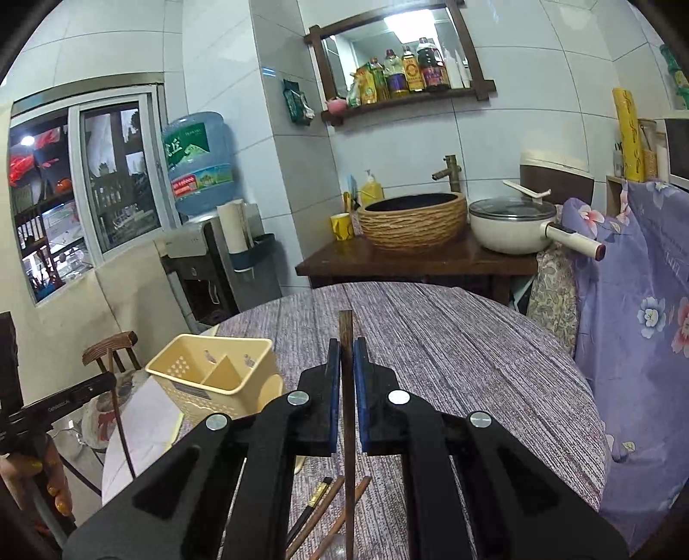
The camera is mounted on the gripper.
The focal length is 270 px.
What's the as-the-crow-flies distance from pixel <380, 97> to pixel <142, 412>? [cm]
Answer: 124.3 cm
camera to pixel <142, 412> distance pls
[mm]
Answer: 336 mm
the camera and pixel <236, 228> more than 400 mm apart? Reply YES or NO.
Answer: YES
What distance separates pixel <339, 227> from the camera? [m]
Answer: 1.119 m
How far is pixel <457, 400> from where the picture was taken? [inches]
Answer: 11.4 in
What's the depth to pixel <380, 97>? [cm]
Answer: 88.9 cm
